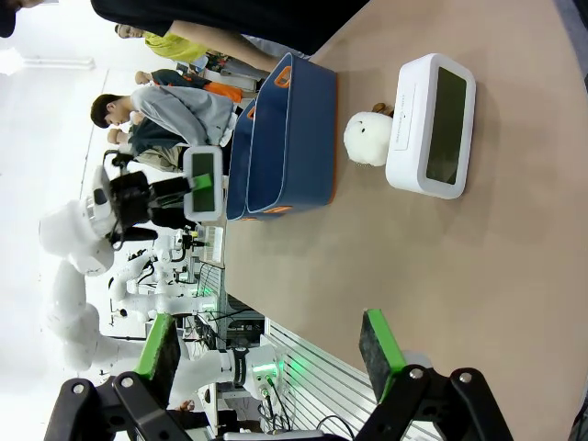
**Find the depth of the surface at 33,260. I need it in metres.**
approx. 4.044 metres

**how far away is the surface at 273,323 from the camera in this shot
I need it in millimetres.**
approx. 1156 millimetres

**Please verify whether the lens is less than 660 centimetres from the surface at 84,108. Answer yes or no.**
yes

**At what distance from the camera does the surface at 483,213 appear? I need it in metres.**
approx. 0.283 metres

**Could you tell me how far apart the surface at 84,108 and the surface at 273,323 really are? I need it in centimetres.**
approx. 530.5 centimetres

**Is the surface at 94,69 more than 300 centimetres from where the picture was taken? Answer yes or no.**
yes

